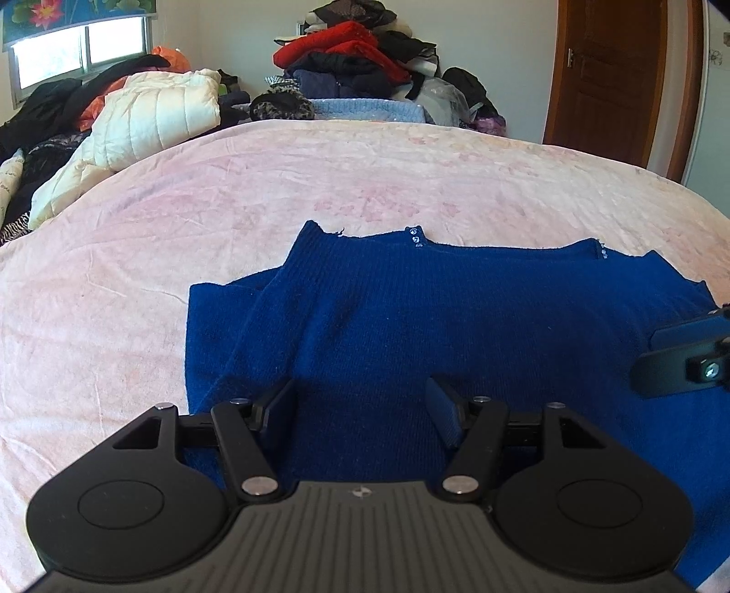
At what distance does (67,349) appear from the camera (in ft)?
0.56

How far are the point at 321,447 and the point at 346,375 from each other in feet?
0.12

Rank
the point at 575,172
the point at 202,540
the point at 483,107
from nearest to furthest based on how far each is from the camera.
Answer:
the point at 202,540
the point at 575,172
the point at 483,107

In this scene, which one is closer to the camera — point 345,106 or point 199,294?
point 199,294

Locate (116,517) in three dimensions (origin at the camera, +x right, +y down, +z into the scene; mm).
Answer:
(-45, 40, 42)

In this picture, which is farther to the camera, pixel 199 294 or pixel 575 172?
pixel 575 172

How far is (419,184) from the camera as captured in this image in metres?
0.36

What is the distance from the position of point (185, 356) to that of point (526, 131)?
8.299 feet

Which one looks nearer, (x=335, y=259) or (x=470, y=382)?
(x=470, y=382)

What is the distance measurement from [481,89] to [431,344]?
7.182 feet

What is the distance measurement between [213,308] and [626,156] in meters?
2.82

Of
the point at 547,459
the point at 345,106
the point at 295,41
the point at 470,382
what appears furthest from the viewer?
the point at 295,41

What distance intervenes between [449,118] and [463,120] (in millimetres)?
147

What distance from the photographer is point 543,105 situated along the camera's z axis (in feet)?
5.97

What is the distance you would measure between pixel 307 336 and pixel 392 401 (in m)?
0.05

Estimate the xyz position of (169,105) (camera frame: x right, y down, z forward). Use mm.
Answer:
(-372, -388, 511)

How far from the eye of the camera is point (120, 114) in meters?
0.48

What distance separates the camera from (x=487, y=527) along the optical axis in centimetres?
4.8

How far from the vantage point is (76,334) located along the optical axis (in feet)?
0.59

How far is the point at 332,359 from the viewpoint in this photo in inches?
6.34

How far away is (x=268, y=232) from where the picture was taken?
28.1cm

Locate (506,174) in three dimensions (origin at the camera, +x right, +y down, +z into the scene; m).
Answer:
(0.199, -0.174, 0.411)

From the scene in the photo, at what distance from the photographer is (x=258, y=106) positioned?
2.136ft
